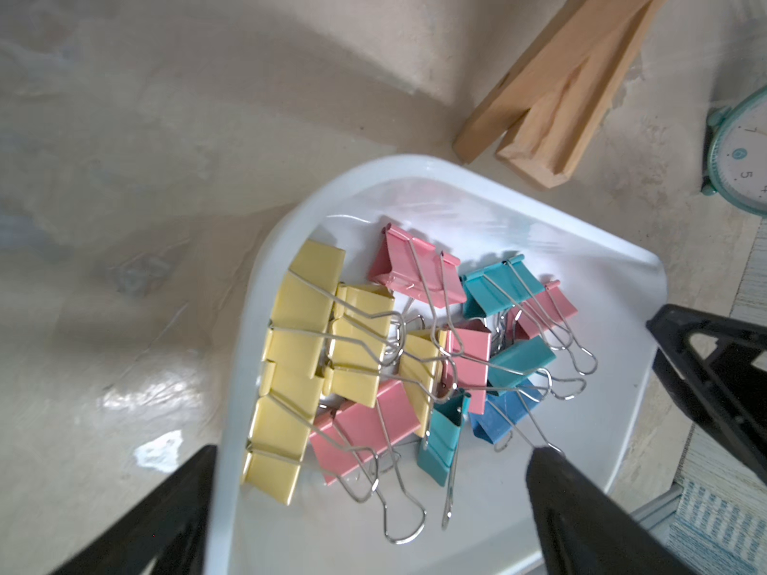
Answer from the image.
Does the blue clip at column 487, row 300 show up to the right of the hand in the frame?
yep
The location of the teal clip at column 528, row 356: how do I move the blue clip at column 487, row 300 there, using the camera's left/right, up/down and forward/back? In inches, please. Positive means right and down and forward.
[+1.2, +1.3, +0.7]
